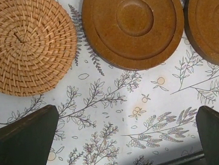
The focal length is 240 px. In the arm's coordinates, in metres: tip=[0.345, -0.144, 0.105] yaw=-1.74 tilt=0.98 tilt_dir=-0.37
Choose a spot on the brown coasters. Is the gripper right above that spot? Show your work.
Brown coasters: pixel (134, 16)
Going straight down, the gripper lands at: (101, 106)
Offset right in the picture ~ 0.032 m
Offset up in the picture ~ 0.093 m
Picture right, in the arm's axes = (cos(yaw), sin(yaw)) = (cos(-1.74), sin(-1.74)) = (-0.168, -0.986)
Picture up, in the arm's axes = (-sin(yaw), cos(yaw)) = (0.986, -0.168)
Move = offset right * picture right + offset up * picture up = 0.032 * (-0.168, -0.986) + 0.093 * (0.986, -0.168) = (0.086, -0.047) m
New position = tip + move = (0.345, -0.144) + (0.086, -0.047) = (0.431, -0.191) m
Distance to move = sqrt(0.086**2 + (-0.047)**2) = 0.098 m
Lined up (within 0.02 m)? 0.098 >= 0.02, so no
